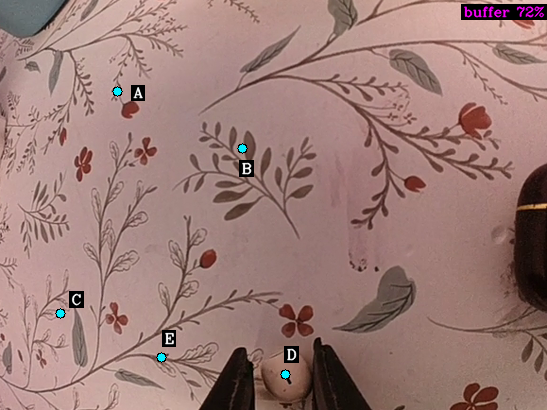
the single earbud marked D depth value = 3.7 inches
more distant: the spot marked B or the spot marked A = the spot marked A
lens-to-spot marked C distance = 5.6 inches
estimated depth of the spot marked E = 4.6 inches
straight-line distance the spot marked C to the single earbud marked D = 5.0 inches
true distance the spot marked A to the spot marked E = 5.0 inches
